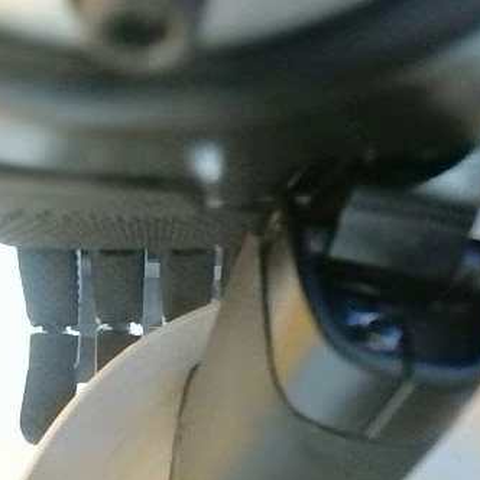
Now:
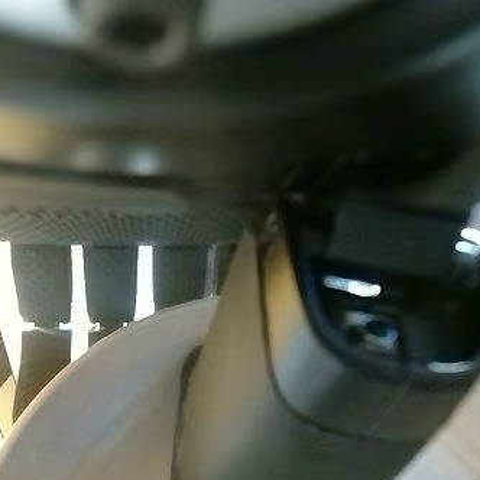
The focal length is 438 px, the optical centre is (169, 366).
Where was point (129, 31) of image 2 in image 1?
on the gripper
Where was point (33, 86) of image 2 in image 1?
on the gripper
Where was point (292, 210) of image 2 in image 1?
on the gripper
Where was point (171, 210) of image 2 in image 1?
on the gripper
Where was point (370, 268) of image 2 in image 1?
on the gripper
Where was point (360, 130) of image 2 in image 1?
on the gripper
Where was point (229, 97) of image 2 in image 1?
on the gripper
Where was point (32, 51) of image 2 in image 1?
on the gripper
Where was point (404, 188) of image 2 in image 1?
on the gripper
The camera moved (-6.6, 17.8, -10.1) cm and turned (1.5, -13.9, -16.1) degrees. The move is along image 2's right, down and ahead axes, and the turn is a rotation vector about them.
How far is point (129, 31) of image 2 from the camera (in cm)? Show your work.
Match in image 1: it moves with the camera, so can't triangulate
Depth ≈ 4.2 cm
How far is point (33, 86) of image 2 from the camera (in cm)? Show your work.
Match in image 1: it moves with the camera, so can't triangulate
Depth ≈ 4.6 cm
